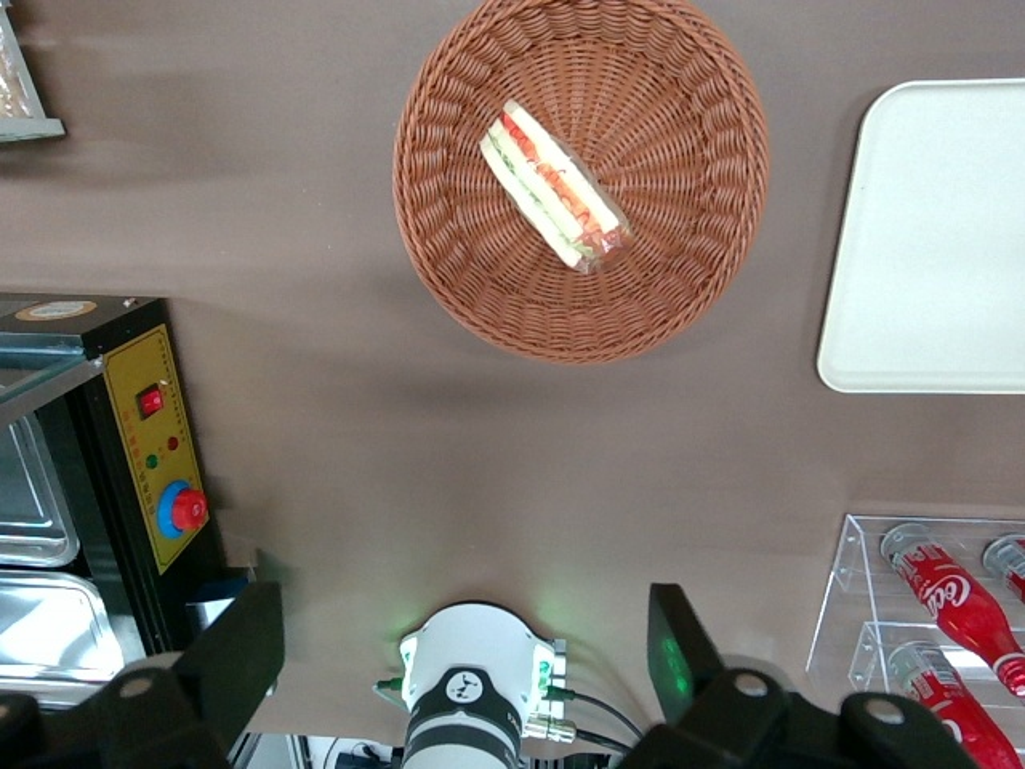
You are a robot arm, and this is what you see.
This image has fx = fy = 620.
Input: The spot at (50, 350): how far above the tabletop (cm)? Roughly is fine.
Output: 12cm
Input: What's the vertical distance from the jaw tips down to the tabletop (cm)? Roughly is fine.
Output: 44cm
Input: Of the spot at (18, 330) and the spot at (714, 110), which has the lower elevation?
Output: The spot at (714, 110)
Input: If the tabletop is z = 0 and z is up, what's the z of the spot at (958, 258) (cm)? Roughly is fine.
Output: 0cm
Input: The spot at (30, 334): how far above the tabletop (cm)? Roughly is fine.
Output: 12cm
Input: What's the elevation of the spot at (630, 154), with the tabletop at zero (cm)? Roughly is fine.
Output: 2cm
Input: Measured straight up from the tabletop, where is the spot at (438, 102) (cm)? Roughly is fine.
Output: 4cm
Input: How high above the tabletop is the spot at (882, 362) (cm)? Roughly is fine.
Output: 0cm
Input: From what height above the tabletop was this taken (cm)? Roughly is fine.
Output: 57cm
